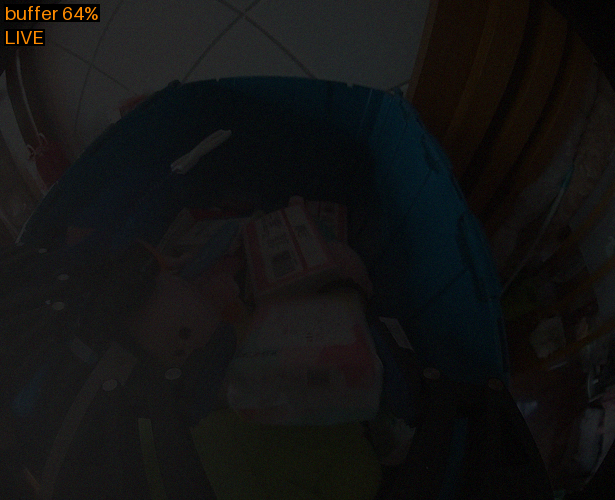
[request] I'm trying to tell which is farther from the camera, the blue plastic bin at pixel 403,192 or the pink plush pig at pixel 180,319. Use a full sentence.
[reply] Ranking the blue plastic bin at pixel 403,192 and the pink plush pig at pixel 180,319 by depth, the farther comes out as the blue plastic bin.
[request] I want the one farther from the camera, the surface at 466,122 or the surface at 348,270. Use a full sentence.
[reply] Between the surface at 466,122 and the surface at 348,270, the greater distance from the camera belongs to the surface at 466,122.
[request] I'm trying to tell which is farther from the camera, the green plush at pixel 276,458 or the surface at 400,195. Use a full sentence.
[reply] Of the green plush at pixel 276,458 and the surface at 400,195, the one farther from the camera is the surface at 400,195.
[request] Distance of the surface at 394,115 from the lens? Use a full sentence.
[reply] Seen from the camera, the surface at 394,115 lies at a depth of 0.273 m.
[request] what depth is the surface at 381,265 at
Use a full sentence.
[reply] The distance from the camera to the surface at 381,265 is 0.270 m.
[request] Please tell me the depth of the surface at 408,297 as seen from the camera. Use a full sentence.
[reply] The camera is separated from the surface at 408,297 by 0.190 m.
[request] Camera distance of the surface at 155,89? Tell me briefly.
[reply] The surface at 155,89 sits 0.484 m from the camera.
